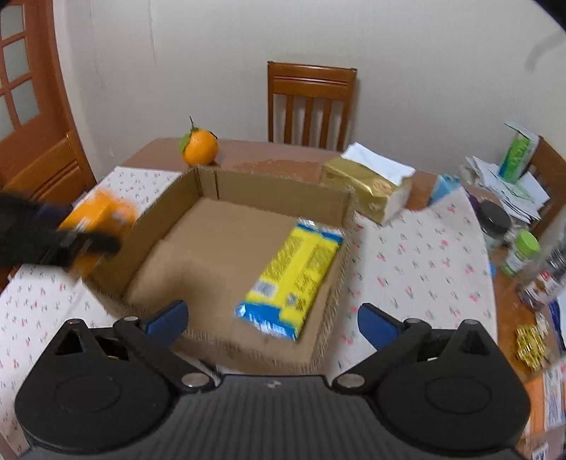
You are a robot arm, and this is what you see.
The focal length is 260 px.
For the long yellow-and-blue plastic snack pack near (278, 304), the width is 64 millimetres.
